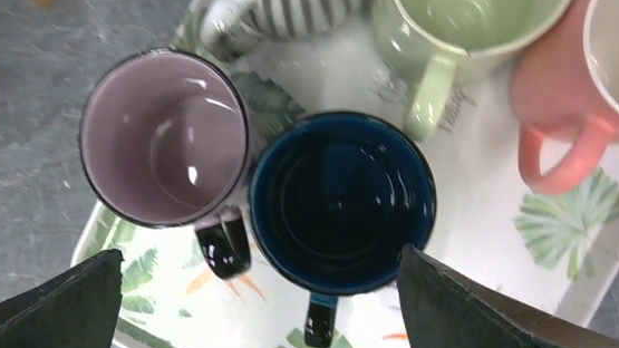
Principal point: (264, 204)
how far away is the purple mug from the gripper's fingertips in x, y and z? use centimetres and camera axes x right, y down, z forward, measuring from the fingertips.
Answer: (-6.0, -5.9, 16.8)
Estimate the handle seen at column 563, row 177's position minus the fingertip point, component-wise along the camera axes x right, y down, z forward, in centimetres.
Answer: (13.6, -2.9, 6.5)
